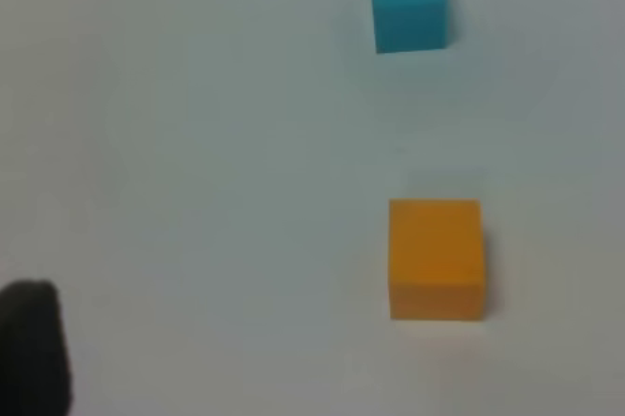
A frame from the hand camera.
> Before the grasp: does the orange cube at <434, 235> fit within a 28 millimeters grip aperture?
No.
> From this vantage point, how far off is the orange cube at <434, 235> in mm?
353
